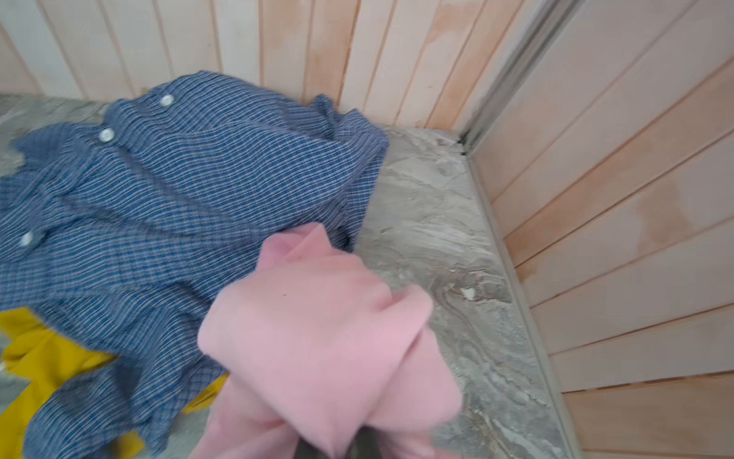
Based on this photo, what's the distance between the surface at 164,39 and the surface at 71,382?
433 millimetres.
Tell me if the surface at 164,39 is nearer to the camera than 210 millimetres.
No.
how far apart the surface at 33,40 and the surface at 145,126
311 millimetres.
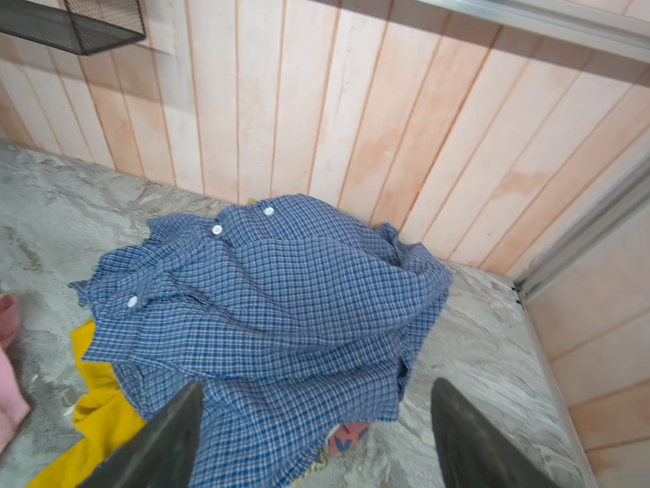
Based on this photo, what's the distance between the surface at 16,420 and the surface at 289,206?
364 millimetres.
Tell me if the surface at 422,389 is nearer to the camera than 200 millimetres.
No.
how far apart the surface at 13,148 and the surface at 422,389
875 millimetres.
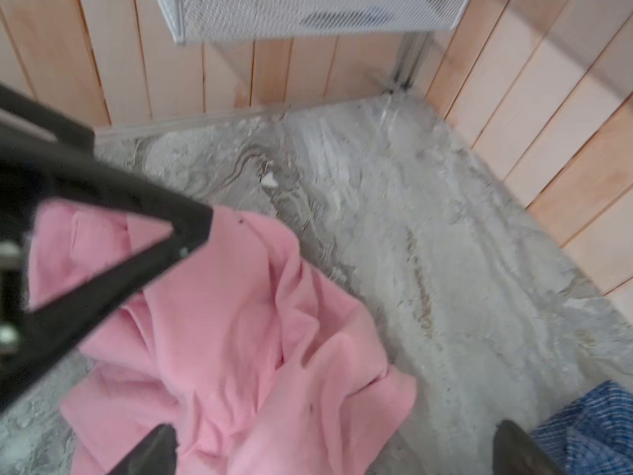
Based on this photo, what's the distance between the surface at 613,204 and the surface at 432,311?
256 millimetres.
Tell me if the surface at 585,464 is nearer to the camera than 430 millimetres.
Yes.
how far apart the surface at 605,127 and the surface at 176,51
507 millimetres.
